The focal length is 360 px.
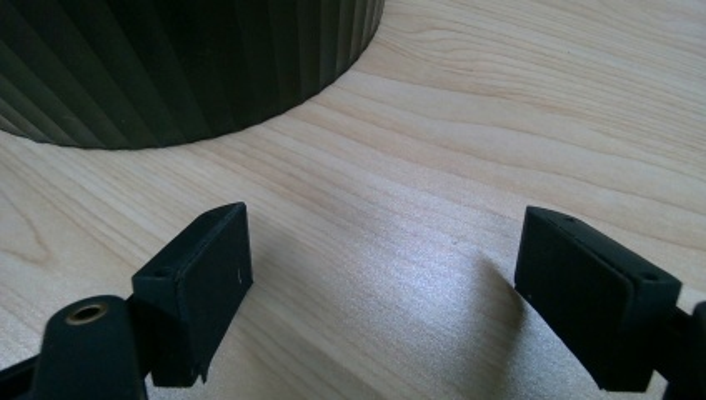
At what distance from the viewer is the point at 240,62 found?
104mm

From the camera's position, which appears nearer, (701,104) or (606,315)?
(606,315)

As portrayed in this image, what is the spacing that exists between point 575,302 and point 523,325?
0.03 m

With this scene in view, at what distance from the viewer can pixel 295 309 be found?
0.323 feet

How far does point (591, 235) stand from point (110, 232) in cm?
12.6

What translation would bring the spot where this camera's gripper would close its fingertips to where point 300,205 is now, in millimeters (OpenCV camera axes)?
(-25, -5, 2)

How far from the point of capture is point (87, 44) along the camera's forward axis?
8.6 cm

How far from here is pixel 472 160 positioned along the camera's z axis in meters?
0.13

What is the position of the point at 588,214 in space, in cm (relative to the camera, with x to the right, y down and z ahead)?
(7.7, 0.5, 11.7)

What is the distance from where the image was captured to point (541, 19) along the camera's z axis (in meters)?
0.17

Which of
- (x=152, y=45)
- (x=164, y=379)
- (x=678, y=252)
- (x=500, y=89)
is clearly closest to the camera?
(x=164, y=379)

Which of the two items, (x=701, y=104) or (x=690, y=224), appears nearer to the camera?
(x=690, y=224)

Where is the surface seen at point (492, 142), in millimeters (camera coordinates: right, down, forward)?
(51, -21, 131)

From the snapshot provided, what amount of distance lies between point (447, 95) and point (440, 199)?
1.87 inches

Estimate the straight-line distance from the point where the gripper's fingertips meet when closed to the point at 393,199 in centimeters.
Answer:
0.9

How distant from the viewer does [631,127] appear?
137 mm

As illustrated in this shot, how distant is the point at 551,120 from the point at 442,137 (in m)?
0.04

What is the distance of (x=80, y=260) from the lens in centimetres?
10.3

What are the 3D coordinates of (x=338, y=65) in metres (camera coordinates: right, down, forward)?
(-0.005, -0.051, 0.137)

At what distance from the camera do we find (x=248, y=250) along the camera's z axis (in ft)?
0.32

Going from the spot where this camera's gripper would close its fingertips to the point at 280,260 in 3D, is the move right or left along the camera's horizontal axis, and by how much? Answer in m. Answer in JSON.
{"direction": "left", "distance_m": 0.030}

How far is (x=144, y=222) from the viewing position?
0.359 ft

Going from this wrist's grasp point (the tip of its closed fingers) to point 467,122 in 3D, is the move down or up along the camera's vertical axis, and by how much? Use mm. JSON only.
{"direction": "up", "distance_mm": 35}

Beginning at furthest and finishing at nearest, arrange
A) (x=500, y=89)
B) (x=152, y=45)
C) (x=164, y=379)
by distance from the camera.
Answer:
(x=500, y=89) → (x=152, y=45) → (x=164, y=379)

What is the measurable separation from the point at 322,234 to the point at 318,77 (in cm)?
5.9

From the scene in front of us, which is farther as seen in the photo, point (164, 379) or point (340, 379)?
point (340, 379)

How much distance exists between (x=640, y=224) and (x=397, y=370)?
93 mm
